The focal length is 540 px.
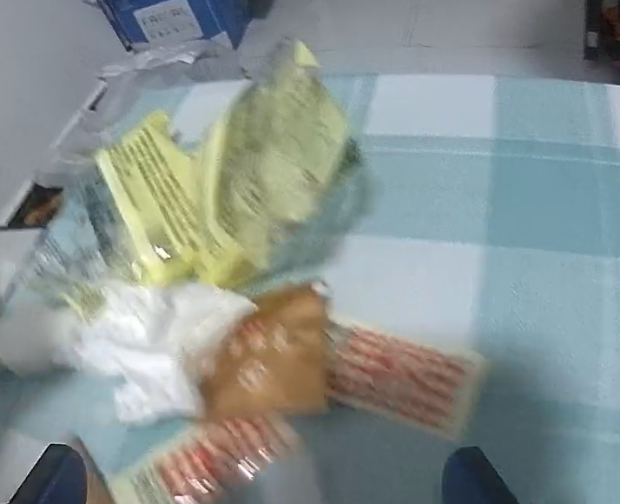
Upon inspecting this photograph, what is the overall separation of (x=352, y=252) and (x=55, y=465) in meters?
0.17

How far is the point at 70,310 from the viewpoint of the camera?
240mm

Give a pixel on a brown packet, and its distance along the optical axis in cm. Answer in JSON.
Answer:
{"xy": [280, 354], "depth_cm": 21.1}

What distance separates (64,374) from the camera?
24.3 cm

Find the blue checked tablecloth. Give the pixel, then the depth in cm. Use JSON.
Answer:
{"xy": [601, 262], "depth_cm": 20.1}

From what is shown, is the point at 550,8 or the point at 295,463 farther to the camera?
the point at 550,8

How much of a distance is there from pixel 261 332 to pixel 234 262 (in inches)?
1.23

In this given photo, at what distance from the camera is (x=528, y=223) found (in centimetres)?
22.3

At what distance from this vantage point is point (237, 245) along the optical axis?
0.21 m

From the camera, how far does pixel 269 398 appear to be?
0.20 m

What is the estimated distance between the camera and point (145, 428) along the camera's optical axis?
21.2cm

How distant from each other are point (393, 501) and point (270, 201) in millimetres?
126

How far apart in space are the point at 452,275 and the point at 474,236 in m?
0.02

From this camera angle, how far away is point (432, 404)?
0.19m

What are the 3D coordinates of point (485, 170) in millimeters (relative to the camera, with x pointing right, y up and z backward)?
(85, 40, -248)

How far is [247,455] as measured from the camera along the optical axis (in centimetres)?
19.2

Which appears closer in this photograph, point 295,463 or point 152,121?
point 295,463

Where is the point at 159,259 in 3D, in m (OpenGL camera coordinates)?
(-0.070, -0.003, -0.243)

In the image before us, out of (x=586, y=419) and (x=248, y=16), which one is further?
(x=248, y=16)
